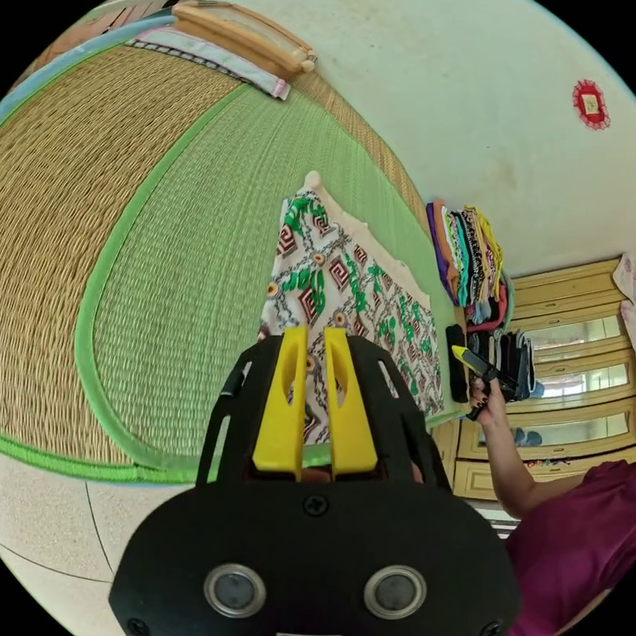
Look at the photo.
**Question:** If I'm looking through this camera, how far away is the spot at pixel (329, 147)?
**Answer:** 0.599 m

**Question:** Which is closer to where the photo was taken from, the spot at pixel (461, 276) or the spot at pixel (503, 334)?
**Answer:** the spot at pixel (461, 276)

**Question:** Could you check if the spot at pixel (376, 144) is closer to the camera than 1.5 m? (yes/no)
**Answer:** yes

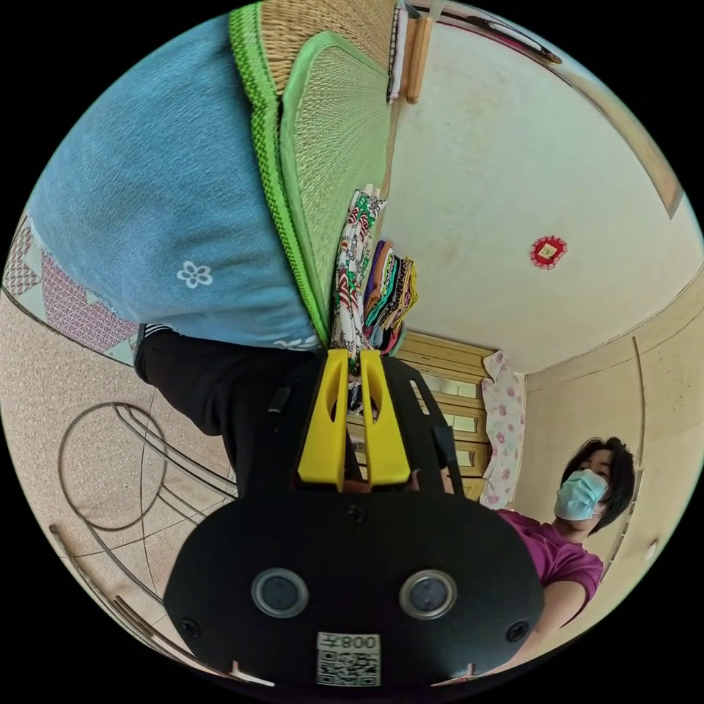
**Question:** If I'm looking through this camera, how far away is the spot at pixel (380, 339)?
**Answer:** 2.375 m

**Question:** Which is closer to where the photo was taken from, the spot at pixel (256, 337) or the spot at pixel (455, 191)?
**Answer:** the spot at pixel (256, 337)

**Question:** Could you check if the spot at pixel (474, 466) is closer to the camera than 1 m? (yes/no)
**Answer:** no

